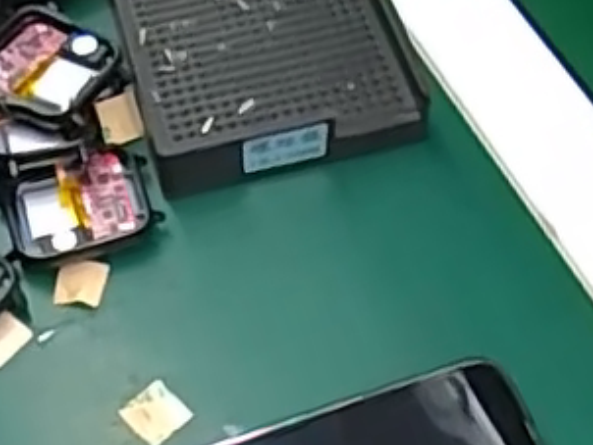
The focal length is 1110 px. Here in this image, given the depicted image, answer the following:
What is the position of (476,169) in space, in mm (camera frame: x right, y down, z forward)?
(57, -17, 358)

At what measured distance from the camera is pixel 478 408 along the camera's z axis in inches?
12.05

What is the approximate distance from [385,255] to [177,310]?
67mm

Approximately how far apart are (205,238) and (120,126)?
0.155 feet

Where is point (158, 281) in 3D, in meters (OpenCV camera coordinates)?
(-0.043, 0.018, 0.346)

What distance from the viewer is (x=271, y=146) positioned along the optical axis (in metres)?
0.351

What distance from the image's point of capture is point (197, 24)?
380 mm

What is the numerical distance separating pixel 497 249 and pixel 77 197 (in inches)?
5.17

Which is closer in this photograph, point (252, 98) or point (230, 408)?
point (230, 408)

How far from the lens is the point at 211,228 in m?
0.357

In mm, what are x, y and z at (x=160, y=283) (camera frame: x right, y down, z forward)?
(-43, 19, 346)

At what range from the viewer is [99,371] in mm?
328

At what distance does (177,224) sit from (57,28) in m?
0.077

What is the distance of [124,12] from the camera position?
15.27 inches

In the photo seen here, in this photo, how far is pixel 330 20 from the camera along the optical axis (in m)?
0.381

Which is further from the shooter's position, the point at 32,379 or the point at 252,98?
the point at 252,98

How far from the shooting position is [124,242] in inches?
13.43

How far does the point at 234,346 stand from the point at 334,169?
7.3cm

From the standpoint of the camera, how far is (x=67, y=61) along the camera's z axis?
1.167 ft

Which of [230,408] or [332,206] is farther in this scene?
[332,206]

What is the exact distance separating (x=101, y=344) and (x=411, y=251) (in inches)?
3.90
